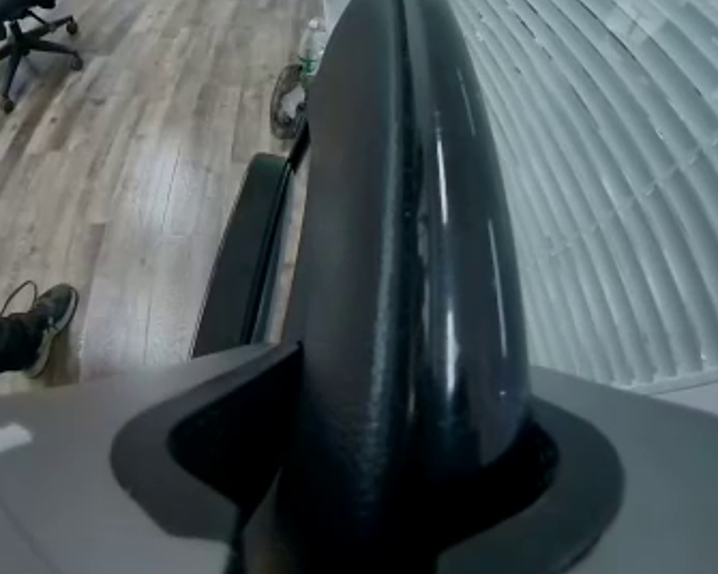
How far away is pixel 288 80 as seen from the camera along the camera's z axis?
3.726ft

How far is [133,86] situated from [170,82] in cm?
17.9

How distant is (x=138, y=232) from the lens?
98.0cm

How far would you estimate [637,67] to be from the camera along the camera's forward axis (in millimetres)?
172

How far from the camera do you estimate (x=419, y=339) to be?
7.4cm

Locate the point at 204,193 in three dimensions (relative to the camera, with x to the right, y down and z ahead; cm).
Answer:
(-55.8, -31.0, 106.7)

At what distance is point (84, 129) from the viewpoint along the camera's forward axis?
1.027 meters

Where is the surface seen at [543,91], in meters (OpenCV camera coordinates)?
(0.210, -0.208, 0.283)

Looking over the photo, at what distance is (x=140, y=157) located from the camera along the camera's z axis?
105.3cm

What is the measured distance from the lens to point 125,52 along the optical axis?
3.876 ft

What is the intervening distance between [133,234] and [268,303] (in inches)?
21.13

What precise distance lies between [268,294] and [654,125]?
36.50 inches

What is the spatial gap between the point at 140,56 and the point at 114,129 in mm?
535

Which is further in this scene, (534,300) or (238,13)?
(238,13)

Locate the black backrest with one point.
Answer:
(410, 206)

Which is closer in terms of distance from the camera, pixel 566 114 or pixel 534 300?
pixel 566 114

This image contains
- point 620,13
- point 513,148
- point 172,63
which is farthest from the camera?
point 172,63

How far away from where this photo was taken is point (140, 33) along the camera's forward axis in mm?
1239
